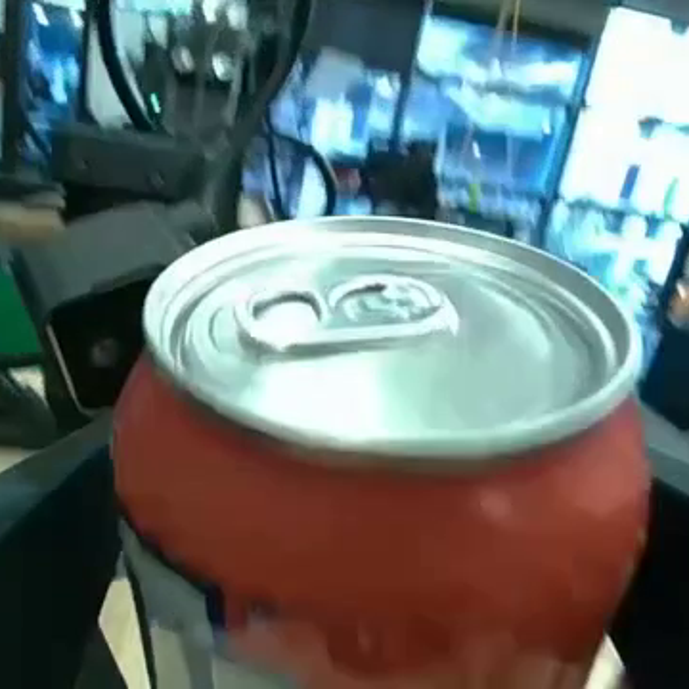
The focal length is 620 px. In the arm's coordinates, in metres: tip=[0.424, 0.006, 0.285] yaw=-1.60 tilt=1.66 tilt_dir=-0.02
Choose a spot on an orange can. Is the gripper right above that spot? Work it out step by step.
Orange can: at (383, 471)
Where the gripper would land: (351, 444)
Error right in the image ≈ -0.005 m, after correcting for the viewing angle (in raw pixels, the point is right of the landing spot)
Error up in the image ≈ -0.045 m
Image right, in the arm's axes = (cos(yaw), sin(yaw)) = (cos(-1.60), sin(-1.60)) = (-0.029, -1.000)
Image up, in the arm's axes = (-sin(yaw), cos(yaw)) = (1.000, -0.029)
Move = error right · image right + error up · image up = -0.005 · (-0.029, -1.000) + (-0.045) · (1.000, -0.029) = (-0.045, 0.006) m
Target = tip + move = (0.424, 0.006) + (-0.045, 0.006) = (0.379, 0.012) m
Length of the move = √((-0.045)² + 0.006²) = 0.045 m
Lined up (within 0.02 m)? 0.045 ≥ 0.02, so no
